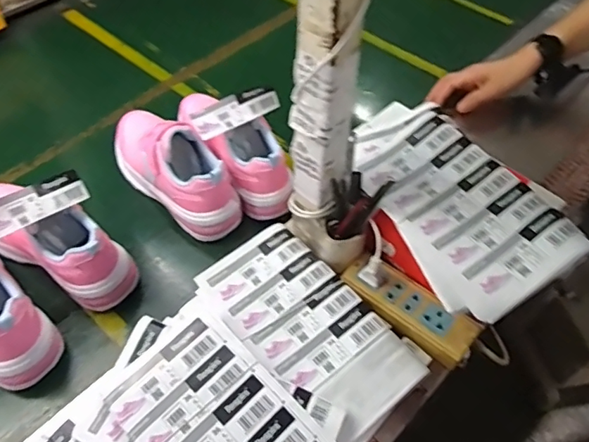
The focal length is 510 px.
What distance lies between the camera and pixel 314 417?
48.9cm

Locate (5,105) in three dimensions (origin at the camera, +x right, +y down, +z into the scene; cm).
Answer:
(-56.1, -22.4, 96.6)

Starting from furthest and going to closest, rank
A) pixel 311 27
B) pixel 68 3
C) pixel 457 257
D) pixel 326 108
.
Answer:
1. pixel 68 3
2. pixel 457 257
3. pixel 326 108
4. pixel 311 27

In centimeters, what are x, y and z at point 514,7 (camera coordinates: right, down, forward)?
(59.6, -57.9, 140.7)

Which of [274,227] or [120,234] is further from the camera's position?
[120,234]

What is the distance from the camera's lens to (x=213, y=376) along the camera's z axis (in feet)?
1.663

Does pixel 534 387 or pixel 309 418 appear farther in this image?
pixel 534 387

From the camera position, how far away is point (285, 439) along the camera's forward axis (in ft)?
1.562

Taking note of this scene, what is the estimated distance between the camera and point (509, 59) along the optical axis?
31.27 inches

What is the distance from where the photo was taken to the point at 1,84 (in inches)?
38.03

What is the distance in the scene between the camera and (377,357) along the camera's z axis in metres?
0.534

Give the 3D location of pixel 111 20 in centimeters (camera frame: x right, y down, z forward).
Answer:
(-38.8, -42.5, 106.2)

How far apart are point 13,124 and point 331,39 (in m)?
0.788

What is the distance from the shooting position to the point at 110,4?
1.075 metres

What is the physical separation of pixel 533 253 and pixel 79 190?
50.7 centimetres

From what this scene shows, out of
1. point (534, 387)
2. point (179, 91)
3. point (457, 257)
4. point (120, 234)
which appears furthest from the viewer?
point (534, 387)

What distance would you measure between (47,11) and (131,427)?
900mm

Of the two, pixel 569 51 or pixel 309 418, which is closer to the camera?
pixel 309 418

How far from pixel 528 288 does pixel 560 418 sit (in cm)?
94.6

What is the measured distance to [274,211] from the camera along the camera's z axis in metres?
0.702

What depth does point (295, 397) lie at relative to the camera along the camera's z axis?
0.500m

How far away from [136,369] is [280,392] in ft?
0.491

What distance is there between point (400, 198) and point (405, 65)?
1.451ft
